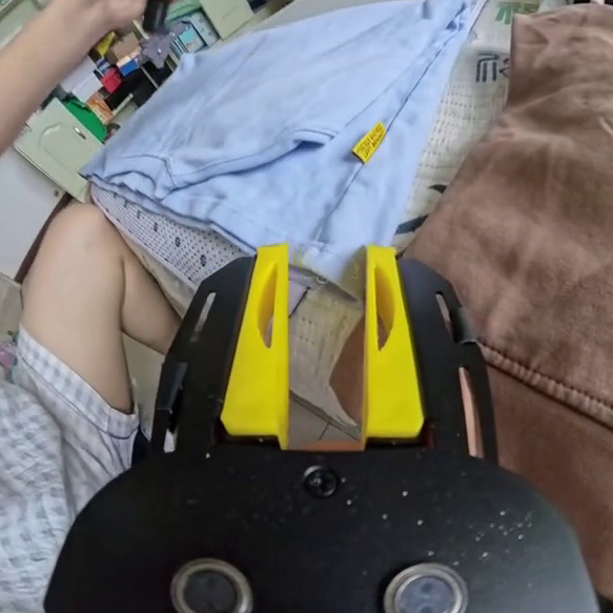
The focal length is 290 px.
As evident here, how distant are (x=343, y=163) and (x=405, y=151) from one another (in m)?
0.052

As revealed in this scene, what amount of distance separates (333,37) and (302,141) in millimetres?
248

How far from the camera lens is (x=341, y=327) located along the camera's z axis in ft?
0.639

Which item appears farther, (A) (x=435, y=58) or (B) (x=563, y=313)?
(A) (x=435, y=58)

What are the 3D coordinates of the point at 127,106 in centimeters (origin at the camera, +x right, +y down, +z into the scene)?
(-161.5, -164.6, 190.6)

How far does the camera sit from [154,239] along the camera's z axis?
1.047 feet

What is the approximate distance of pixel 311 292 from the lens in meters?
0.209

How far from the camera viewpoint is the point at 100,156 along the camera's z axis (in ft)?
1.410

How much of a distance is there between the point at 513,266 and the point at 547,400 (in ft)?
0.214

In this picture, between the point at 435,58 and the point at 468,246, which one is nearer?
the point at 468,246

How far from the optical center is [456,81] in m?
0.223

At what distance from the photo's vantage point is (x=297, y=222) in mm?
217

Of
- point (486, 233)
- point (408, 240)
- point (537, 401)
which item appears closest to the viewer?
point (537, 401)

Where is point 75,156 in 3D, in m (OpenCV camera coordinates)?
(-1.680, -0.968, 1.537)

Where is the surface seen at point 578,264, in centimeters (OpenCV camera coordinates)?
(12.3, -1.3, 9.7)

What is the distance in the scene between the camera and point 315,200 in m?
0.217

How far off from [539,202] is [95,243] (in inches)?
21.48

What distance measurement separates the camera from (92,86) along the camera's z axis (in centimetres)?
153.5

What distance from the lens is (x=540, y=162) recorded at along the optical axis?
4.78 inches

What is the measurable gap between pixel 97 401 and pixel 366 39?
66.2 cm

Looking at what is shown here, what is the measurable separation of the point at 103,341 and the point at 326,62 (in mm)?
528

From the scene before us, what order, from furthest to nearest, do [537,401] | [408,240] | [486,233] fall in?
[408,240] → [486,233] → [537,401]
